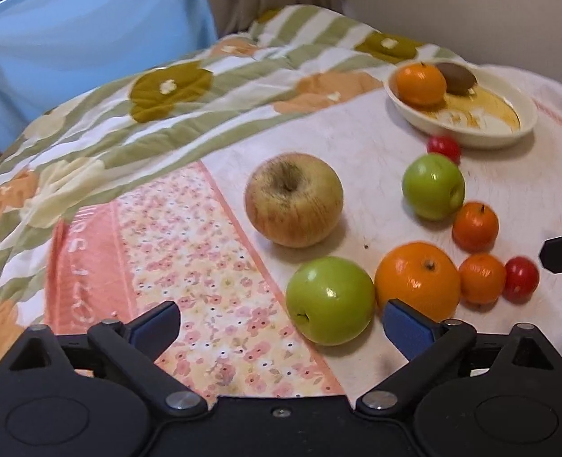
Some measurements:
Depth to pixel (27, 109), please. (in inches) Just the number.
42.1
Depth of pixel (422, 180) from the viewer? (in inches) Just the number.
9.4
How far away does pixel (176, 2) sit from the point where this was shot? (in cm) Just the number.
116.3
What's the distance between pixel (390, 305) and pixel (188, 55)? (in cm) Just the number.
132.7
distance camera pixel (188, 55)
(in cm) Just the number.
116.7
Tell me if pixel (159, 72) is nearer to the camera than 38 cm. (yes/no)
No
